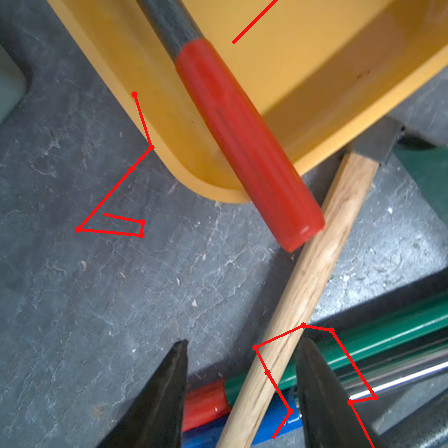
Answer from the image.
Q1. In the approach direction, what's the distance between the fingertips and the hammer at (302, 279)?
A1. 3.3 in.

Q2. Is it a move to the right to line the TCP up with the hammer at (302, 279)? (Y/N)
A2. Y.

